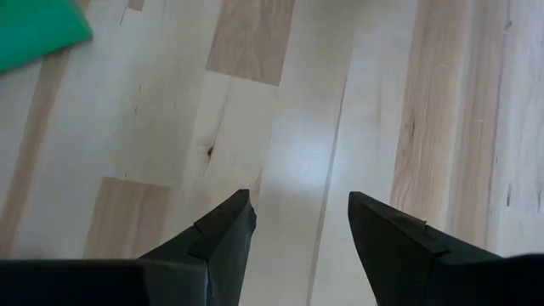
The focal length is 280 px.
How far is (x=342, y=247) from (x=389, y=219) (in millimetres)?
108

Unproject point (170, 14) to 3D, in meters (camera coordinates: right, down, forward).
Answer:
(-0.065, -0.087, 0.170)

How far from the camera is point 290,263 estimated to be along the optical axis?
0.563 feet

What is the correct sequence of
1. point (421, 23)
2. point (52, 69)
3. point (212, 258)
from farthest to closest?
point (421, 23), point (52, 69), point (212, 258)

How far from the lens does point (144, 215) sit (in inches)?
6.26

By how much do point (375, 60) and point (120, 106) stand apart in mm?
167

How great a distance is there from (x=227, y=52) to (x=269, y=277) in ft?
0.467

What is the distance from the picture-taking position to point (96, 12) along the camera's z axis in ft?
0.532

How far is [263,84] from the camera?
0.580ft

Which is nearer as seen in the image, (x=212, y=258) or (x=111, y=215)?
(x=212, y=258)

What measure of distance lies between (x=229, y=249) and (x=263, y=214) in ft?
0.323

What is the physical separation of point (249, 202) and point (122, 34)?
0.458 ft

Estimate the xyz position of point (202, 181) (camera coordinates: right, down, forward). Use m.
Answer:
(-0.044, 0.016, 0.166)

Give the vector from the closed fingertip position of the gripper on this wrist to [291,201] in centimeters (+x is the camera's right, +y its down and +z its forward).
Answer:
(-0.1, 1.1, 6.5)

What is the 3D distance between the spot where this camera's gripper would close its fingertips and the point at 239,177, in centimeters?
6.9

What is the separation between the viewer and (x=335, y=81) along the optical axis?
185mm

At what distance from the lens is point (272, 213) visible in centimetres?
17.2

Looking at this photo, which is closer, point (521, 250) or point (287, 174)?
point (287, 174)

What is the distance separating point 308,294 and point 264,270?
32 mm

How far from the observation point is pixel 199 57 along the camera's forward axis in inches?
6.73

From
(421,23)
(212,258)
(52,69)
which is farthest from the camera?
(421,23)

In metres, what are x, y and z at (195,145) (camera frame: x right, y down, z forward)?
(-0.049, -0.006, 0.167)

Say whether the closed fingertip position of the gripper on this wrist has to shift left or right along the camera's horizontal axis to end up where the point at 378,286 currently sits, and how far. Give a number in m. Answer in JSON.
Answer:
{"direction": "right", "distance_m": 0.020}

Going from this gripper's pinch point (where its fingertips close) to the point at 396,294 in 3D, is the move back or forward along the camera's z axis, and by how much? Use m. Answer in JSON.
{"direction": "back", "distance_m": 0.037}

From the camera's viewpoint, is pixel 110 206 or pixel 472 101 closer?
pixel 110 206

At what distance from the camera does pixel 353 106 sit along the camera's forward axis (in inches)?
7.32

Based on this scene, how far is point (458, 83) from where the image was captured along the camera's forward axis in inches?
7.93
